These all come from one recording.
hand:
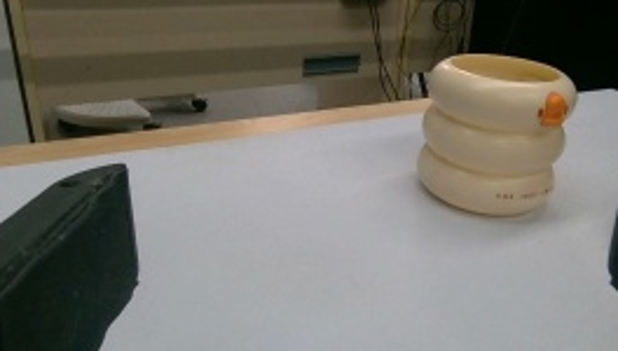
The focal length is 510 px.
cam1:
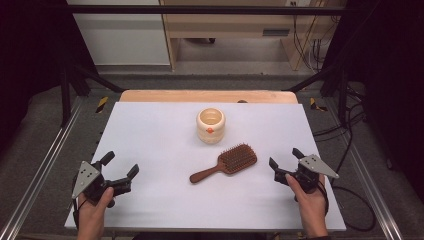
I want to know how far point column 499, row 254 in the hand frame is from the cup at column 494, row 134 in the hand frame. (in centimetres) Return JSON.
{"estimate_cm": 7.9}
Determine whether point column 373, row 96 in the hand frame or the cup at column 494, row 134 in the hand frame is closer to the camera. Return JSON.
{"estimate": "cup at column 494, row 134 in the hand frame"}
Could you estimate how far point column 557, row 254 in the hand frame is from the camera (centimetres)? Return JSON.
{"estimate_cm": 32.8}
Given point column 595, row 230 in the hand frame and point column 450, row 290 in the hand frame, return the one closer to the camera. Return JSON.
{"estimate": "point column 450, row 290 in the hand frame"}
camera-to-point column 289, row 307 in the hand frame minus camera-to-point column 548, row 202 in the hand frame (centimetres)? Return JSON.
{"estimate_cm": -11.6}
